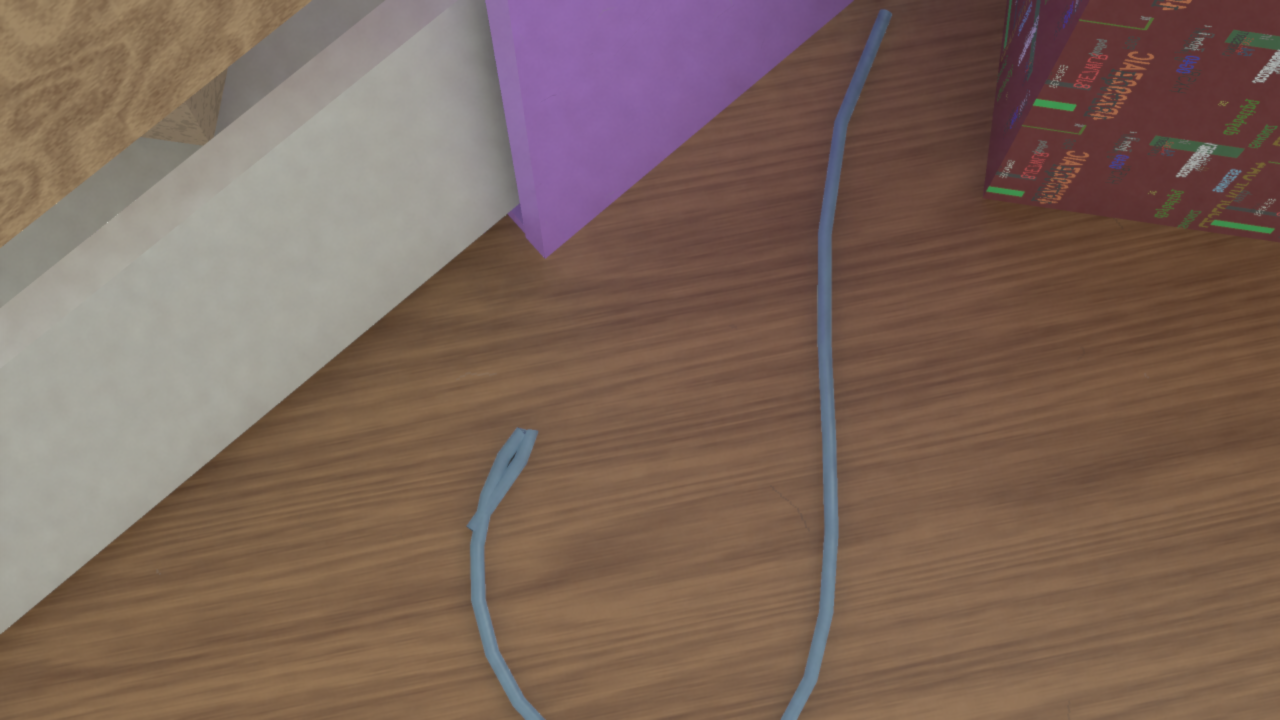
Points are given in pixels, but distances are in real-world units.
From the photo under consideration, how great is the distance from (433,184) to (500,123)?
0.060 feet

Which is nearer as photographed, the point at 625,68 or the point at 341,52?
the point at 341,52

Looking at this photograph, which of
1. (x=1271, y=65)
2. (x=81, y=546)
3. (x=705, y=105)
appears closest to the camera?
(x=1271, y=65)

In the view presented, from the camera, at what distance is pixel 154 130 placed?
1.534ft

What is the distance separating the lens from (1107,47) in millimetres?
388

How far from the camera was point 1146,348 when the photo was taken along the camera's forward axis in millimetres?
475

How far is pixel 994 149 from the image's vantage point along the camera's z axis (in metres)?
0.473

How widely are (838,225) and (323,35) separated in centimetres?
12.6

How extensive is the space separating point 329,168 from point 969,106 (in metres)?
0.177

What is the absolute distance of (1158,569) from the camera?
46.3 cm

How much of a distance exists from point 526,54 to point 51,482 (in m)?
0.126

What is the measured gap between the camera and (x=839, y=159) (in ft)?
1.579

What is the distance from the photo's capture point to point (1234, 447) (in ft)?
1.540

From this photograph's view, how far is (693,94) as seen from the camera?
458 millimetres

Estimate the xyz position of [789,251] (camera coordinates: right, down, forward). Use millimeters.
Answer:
(34, -25, 479)

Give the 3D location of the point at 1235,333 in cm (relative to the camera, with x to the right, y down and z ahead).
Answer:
(13.5, -0.6, 47.5)

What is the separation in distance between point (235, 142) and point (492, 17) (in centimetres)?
4.7

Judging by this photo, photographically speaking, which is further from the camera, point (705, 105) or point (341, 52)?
point (705, 105)

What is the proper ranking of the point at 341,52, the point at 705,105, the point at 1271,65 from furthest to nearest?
the point at 705,105
the point at 1271,65
the point at 341,52

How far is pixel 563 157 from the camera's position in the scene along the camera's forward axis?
1.394 feet

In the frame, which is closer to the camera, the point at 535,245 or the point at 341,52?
the point at 341,52

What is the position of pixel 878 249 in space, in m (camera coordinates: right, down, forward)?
(0.055, -0.025, 0.480)

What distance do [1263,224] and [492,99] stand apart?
0.181 metres
